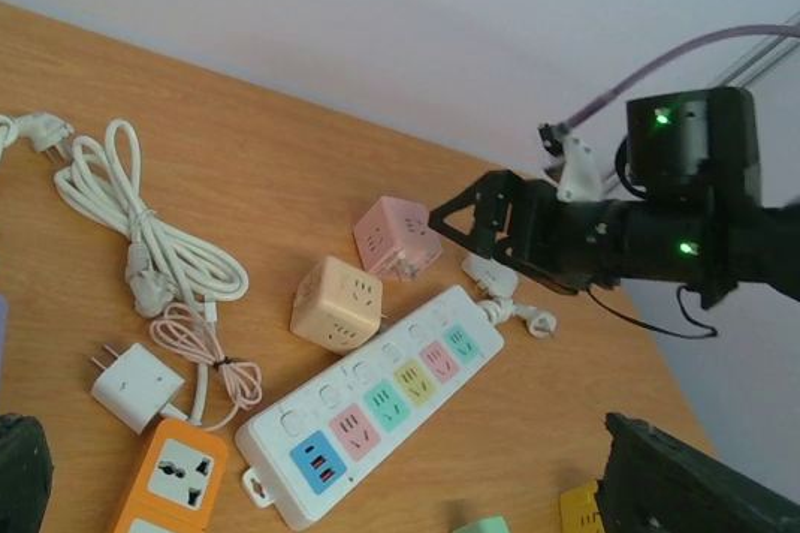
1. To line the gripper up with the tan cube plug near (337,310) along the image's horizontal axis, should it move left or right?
right
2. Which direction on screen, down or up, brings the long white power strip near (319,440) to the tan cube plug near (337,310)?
up
